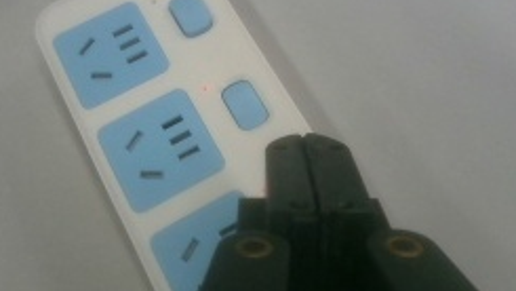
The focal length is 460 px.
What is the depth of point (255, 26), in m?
0.201
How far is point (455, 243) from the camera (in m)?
0.175
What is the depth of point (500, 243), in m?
0.175
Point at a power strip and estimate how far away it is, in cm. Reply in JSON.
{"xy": [180, 104], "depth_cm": 15.9}
